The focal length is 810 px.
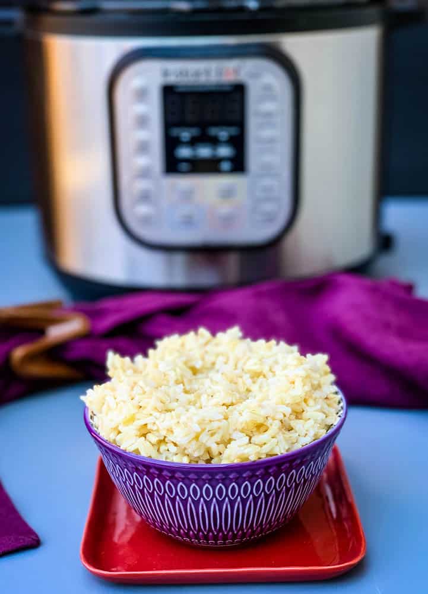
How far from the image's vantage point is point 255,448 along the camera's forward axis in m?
0.43

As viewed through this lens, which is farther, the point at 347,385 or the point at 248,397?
the point at 347,385

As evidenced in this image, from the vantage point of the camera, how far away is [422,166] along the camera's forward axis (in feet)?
4.18

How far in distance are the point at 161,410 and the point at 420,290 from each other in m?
0.54

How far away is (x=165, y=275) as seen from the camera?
828 millimetres

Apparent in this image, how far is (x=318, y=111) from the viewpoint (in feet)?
2.62

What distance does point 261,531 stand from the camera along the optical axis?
464mm

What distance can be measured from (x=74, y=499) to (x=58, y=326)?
23 centimetres

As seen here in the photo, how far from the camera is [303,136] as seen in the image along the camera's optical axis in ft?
2.62

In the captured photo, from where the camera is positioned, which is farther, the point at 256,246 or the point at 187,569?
the point at 256,246

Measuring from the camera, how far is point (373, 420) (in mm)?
657

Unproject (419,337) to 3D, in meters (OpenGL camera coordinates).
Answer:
(0.18, -0.03, -0.69)

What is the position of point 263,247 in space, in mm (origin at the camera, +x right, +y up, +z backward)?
(50, 50, -821)

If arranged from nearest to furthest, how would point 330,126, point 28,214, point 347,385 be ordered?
1. point 347,385
2. point 330,126
3. point 28,214

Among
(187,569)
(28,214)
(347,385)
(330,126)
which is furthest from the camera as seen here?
(28,214)

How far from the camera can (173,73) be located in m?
0.76

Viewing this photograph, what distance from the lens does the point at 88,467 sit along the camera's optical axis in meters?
0.59

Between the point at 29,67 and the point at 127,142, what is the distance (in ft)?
0.55

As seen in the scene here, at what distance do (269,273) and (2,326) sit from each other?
27 centimetres

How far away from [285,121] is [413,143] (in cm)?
54

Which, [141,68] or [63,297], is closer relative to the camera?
[141,68]

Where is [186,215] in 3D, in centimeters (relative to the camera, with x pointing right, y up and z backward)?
(-3, 8, -80)

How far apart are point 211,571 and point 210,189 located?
1.42 ft
